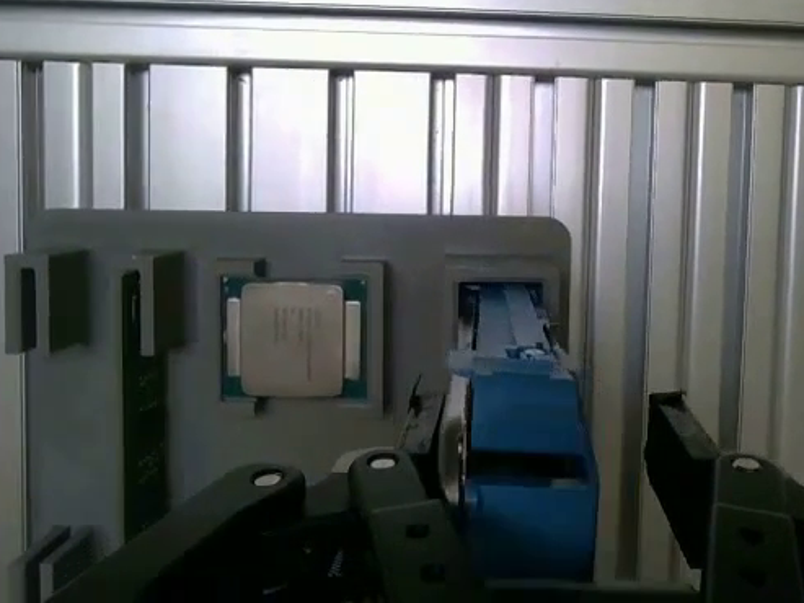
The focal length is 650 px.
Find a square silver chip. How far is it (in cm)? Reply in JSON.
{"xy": [292, 321], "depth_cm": 23.3}
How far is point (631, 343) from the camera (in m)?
0.262
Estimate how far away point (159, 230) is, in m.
0.241
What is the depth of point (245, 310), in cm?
23.4
